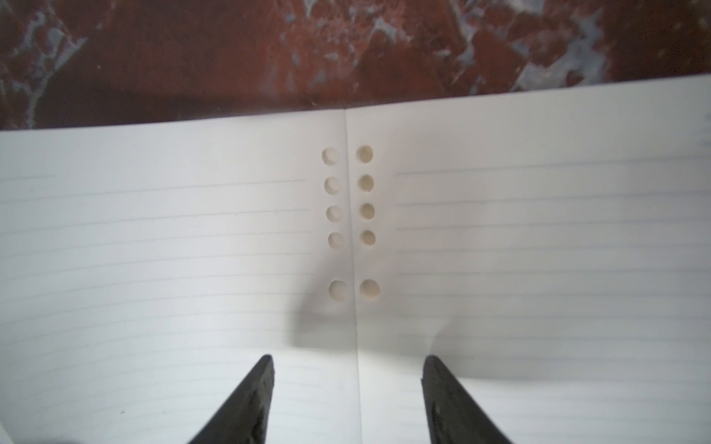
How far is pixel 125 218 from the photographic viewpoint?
102 millimetres

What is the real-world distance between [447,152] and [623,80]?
5.6cm

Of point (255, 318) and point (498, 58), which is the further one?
point (255, 318)

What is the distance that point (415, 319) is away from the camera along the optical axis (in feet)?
0.321

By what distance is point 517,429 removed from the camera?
10.1 centimetres

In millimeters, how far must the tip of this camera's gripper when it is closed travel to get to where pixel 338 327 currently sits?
14

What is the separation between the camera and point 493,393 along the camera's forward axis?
0.327ft

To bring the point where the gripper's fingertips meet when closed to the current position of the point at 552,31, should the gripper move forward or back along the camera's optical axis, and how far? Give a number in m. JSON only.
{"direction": "back", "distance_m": 0.017}

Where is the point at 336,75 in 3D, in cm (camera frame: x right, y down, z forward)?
(-0.4, -5.0, 9.0)

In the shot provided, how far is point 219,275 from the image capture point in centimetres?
10.3

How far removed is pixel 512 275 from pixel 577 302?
0.024m

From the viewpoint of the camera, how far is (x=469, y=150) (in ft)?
0.278

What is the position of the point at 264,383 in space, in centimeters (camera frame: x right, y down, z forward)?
(-2.8, 5.0, 8.3)

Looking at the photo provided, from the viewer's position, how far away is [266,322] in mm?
107

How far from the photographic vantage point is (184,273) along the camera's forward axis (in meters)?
0.104

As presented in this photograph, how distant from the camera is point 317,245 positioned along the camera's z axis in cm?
9.8

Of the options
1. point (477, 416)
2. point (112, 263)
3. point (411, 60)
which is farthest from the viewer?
point (112, 263)

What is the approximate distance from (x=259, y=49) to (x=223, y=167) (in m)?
0.043

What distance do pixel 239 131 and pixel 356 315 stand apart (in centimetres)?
8.1

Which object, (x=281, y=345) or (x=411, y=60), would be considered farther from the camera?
(x=281, y=345)

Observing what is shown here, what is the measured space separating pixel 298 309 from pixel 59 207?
110 millimetres

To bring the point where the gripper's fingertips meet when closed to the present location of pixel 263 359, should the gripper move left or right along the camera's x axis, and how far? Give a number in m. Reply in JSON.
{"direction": "left", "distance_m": 0.030}

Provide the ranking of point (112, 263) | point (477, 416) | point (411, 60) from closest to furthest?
point (477, 416), point (411, 60), point (112, 263)

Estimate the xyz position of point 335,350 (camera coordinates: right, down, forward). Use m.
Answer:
(-0.005, 0.051, 0.106)

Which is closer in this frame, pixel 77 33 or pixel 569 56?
pixel 569 56

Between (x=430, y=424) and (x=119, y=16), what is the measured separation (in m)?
0.185

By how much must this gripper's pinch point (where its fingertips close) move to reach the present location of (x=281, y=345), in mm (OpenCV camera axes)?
(-29, -1, 14)
